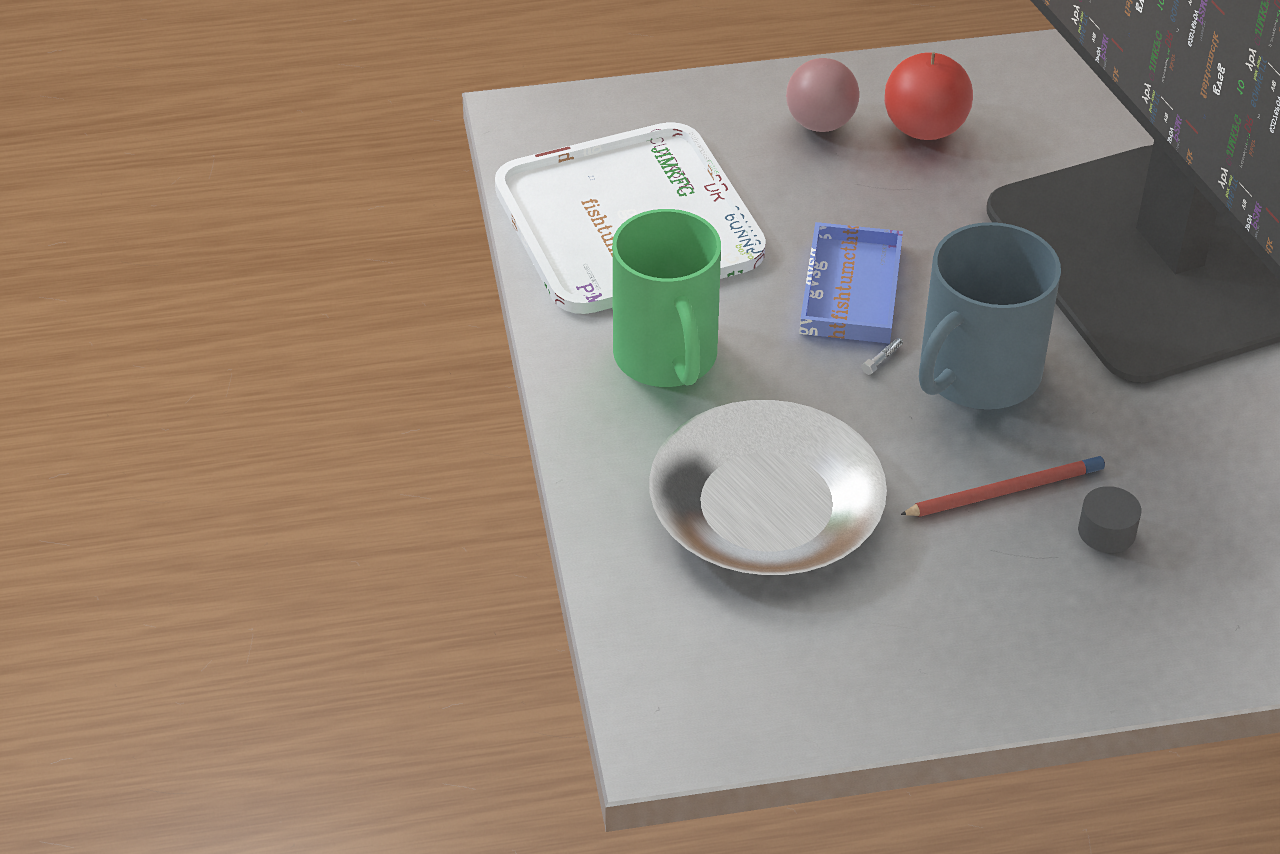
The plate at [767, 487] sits one hundred fifty-seven centimetres from the camera.
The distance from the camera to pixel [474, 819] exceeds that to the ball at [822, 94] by forty-eight centimetres.
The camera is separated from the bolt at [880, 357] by one hundred sixty-five centimetres.
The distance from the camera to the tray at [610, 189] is one hundred seventy-eight centimetres.
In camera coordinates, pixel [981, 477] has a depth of one hundred fifty-eight centimetres.
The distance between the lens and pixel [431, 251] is two hundred eighty-four centimetres.
